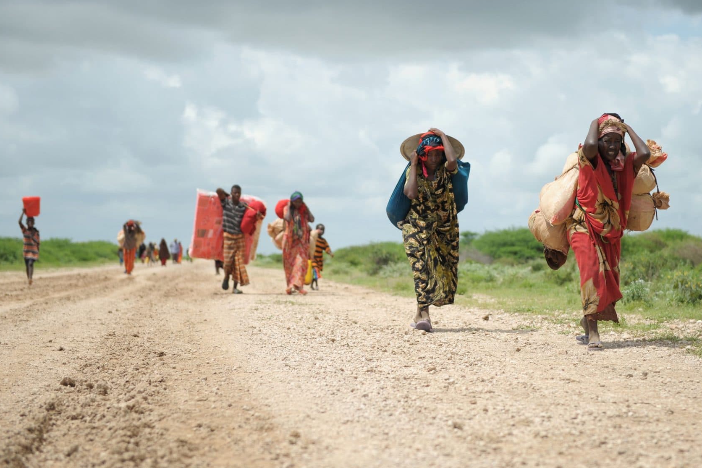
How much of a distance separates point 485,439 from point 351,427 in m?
0.82

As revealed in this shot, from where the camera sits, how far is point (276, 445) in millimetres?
3966

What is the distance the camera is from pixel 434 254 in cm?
876

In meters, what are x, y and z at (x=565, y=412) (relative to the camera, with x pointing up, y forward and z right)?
(-1.14, 4.45, 1.36)

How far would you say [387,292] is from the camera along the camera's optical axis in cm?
1787

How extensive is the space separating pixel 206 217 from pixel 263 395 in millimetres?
13046

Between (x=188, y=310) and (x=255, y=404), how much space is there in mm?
7587

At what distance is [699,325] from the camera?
8.88 m

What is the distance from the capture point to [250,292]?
17378mm

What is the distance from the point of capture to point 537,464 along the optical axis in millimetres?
3551

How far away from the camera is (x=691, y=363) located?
6.31 metres

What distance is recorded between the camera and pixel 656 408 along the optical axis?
454 cm

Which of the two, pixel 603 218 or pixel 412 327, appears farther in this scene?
pixel 412 327

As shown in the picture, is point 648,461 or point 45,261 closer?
point 648,461

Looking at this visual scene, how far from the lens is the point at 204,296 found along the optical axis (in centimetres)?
1566

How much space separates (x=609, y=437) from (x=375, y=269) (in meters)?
26.4

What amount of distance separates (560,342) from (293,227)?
9029 millimetres

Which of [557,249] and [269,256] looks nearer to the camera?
[557,249]

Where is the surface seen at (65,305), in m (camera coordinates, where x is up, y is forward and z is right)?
(-1.34, 13.33, -5.38)

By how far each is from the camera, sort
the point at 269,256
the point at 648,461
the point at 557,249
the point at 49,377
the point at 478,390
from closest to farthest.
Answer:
1. the point at 648,461
2. the point at 478,390
3. the point at 49,377
4. the point at 557,249
5. the point at 269,256

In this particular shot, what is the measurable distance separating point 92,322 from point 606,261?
23.9ft

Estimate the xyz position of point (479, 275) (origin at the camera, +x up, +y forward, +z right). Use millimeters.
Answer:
(-1266, 21310, 3920)

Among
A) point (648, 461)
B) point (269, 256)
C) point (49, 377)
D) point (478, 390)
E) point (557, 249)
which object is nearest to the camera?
point (648, 461)
